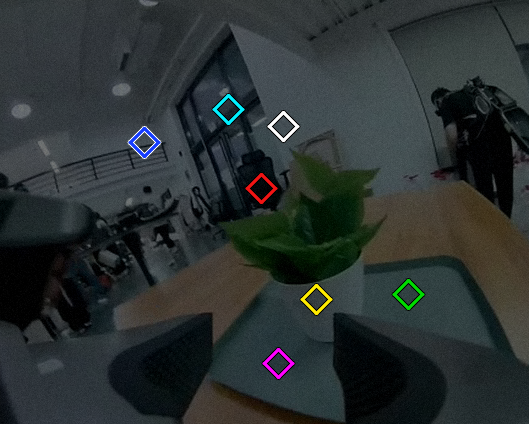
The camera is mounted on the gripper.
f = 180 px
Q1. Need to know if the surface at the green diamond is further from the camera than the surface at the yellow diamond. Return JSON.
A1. {"result": true}

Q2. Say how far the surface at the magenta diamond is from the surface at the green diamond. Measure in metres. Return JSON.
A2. {"result_m": 0.19}

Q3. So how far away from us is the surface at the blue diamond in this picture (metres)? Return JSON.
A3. {"result_m": 5.98}

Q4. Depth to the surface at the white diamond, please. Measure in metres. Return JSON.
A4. {"result_m": 3.19}

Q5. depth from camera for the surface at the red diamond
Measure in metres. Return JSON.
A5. {"result_m": 2.66}

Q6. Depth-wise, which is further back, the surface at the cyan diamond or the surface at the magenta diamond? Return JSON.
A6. {"result": "surface at the cyan diamond"}

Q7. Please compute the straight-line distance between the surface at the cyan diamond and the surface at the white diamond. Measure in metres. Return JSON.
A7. {"result_m": 1.97}

